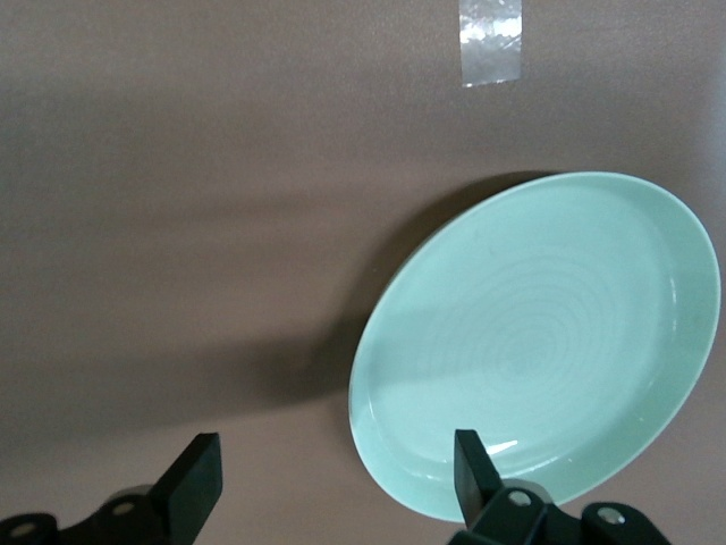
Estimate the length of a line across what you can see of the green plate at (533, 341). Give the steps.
True size ≈ 18.7 cm
Edges: (388, 493), (679, 201)
Apparent size = √((679 − 388)² + (493 − 201)²) = 412 px
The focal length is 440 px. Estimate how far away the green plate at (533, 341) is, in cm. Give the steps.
Depth = focal length × true size ÷ apparent size = 440 × 18.7 ÷ 412 = 20.0 cm
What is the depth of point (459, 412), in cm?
22.3
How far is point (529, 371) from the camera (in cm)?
22.3
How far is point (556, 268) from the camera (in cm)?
20.2
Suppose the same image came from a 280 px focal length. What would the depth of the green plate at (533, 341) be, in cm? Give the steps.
Depth = focal length × true size ÷ apparent size = 280 × 18.7 ÷ 412 = 12.7 cm
